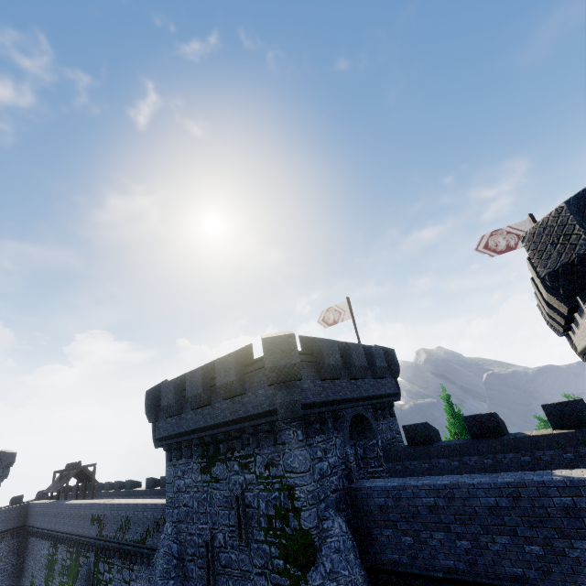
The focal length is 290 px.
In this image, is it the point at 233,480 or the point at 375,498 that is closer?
the point at 375,498

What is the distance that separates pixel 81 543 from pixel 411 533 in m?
34.2

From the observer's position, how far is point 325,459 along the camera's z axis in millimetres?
11867

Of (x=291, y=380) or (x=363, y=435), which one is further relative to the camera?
(x=363, y=435)

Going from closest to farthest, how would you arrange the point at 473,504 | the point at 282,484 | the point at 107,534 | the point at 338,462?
the point at 473,504
the point at 282,484
the point at 338,462
the point at 107,534

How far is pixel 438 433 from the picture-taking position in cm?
1494

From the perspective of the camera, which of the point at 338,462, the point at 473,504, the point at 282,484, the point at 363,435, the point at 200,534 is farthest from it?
the point at 363,435

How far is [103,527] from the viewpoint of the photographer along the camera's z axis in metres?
25.1

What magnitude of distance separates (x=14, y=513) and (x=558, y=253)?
207ft

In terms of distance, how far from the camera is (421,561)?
9961 mm

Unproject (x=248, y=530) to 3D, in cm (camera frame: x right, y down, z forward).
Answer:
(-175, 936, 1154)

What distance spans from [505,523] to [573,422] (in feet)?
17.7

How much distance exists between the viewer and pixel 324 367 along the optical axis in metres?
12.8

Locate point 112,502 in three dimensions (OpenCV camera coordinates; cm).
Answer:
(-1555, 1799, 2519)

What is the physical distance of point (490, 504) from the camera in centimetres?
910

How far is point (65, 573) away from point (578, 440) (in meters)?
44.4

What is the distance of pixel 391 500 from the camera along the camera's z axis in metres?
11.0

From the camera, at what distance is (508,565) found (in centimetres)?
856

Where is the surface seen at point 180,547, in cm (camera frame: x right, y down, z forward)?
(-536, 1213, 1399)

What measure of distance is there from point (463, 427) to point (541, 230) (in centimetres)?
1626

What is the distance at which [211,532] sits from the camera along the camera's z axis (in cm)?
1283

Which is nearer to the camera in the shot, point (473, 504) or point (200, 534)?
point (473, 504)

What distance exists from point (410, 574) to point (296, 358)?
8.25m
